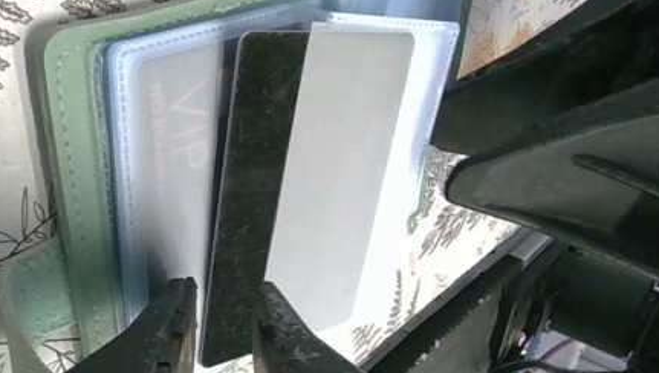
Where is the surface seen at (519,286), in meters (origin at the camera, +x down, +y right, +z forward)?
(0.065, 0.119, 0.441)

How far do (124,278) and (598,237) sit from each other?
14.1cm

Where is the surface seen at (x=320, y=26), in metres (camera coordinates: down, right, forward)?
(-0.036, -0.003, 0.151)

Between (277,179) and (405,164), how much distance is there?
54 mm

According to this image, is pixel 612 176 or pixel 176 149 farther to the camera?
pixel 612 176

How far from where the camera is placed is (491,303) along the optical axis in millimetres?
419

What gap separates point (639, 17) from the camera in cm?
21.4

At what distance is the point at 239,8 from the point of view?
14.1 centimetres

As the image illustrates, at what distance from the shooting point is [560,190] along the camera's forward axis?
0.20m

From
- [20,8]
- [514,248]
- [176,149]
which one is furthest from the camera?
[514,248]

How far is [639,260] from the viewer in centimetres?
20.4

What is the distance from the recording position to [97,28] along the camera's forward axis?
11.4cm

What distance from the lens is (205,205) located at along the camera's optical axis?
5.82 inches

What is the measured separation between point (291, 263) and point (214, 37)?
0.07 metres

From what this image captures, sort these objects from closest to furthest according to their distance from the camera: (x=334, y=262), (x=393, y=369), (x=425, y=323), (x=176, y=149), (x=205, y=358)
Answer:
(x=176, y=149) → (x=205, y=358) → (x=334, y=262) → (x=393, y=369) → (x=425, y=323)

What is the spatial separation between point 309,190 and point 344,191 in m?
0.01

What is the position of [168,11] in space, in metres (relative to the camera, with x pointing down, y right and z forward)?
(-0.034, -0.032, 0.127)

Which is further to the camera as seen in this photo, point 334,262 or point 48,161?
point 334,262

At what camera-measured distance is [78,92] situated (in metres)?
0.11

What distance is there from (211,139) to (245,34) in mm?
24

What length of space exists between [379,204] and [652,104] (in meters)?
0.07

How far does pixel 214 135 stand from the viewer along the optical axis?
0.469 ft

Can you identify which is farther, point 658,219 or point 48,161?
point 658,219
